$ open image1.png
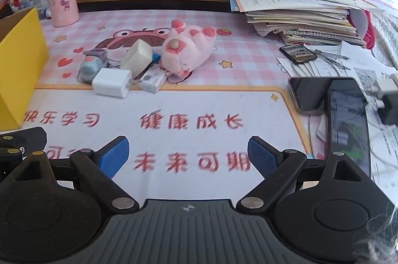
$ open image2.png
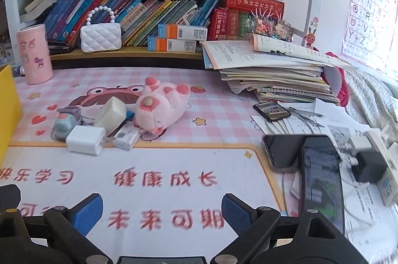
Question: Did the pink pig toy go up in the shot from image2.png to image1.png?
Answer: Yes.

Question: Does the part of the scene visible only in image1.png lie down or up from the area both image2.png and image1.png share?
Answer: Down.

